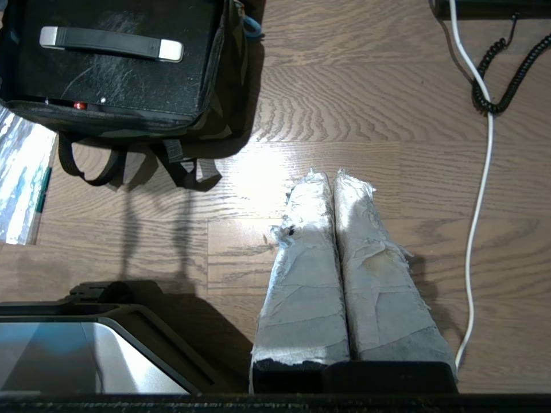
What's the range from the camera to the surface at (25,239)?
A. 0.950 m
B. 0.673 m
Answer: B.
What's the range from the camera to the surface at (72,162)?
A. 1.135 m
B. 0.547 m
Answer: B.
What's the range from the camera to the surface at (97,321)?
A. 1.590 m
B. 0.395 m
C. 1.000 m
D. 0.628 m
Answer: B.
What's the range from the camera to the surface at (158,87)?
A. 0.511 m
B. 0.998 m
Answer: A.
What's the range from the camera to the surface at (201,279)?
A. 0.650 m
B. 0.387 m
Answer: A.
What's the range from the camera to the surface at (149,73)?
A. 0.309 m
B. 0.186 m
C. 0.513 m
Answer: C.
